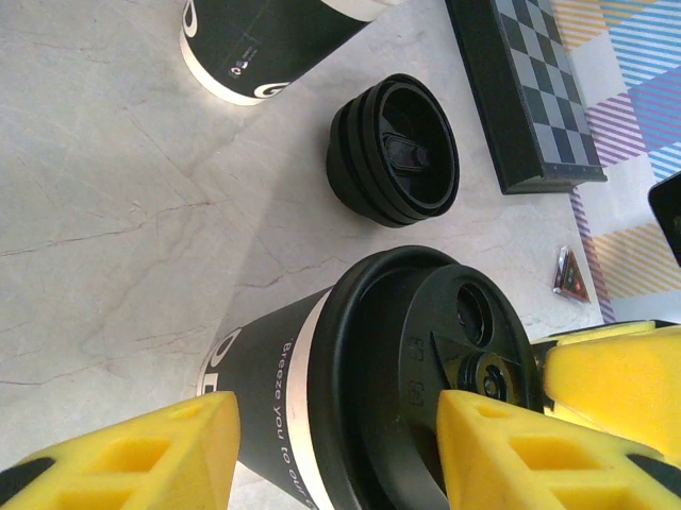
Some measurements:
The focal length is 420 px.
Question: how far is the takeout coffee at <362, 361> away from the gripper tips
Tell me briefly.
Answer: Straight-line range from the fingertips to the takeout coffee at <362, 361>: 0.016 m.

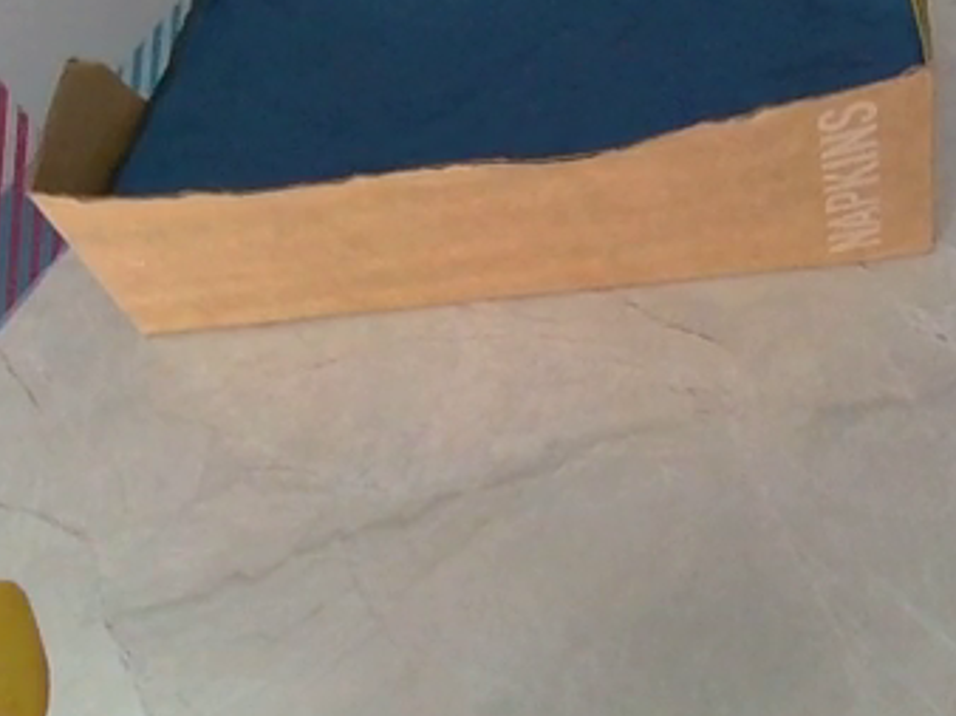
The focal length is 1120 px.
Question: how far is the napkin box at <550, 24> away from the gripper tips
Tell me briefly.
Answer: Straight-line range from the fingertips to the napkin box at <550, 24>: 0.213 m.

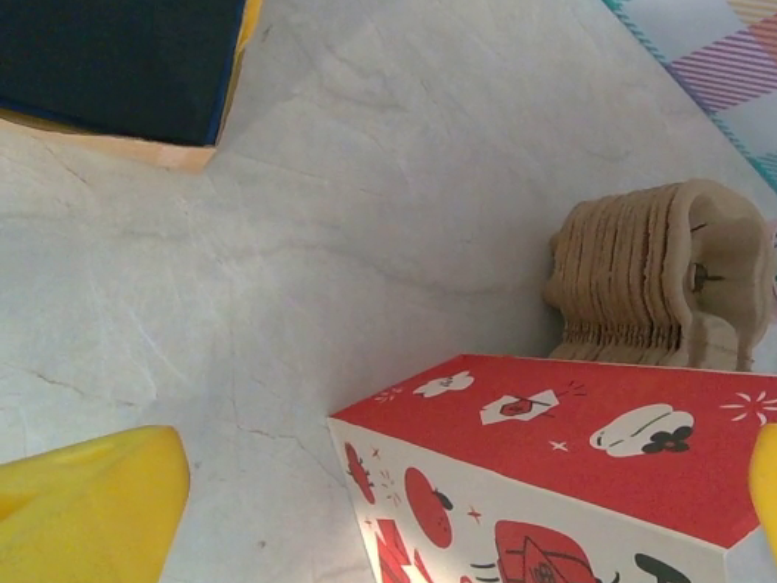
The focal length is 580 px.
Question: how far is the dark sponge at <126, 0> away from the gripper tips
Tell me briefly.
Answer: Straight-line range from the fingertips to the dark sponge at <126, 0>: 0.302 m.

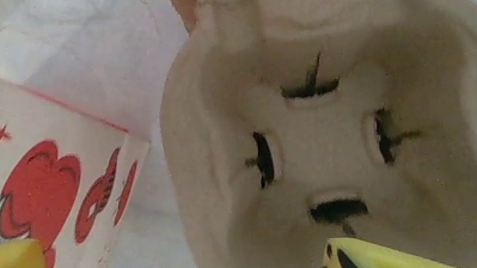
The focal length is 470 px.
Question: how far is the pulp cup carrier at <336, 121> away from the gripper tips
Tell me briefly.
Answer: Straight-line range from the fingertips to the pulp cup carrier at <336, 121>: 0.108 m.

